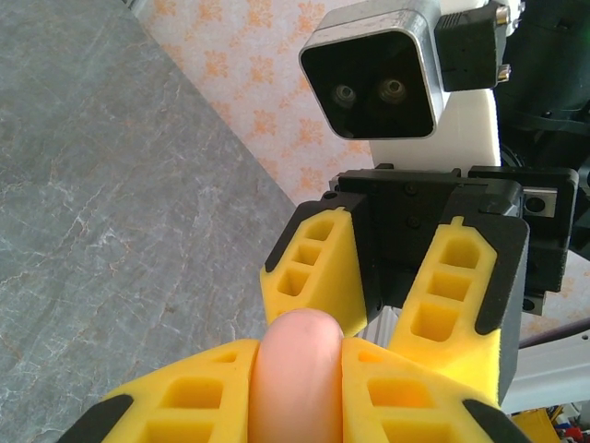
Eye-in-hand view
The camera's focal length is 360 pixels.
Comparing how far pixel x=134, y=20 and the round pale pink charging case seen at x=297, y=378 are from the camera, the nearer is the round pale pink charging case seen at x=297, y=378.
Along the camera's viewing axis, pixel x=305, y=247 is 138 mm out.
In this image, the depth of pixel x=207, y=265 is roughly 458 mm.
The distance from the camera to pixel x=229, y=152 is 624 mm.
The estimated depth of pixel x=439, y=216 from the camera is 143 mm.
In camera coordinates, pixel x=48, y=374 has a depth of 280 mm.
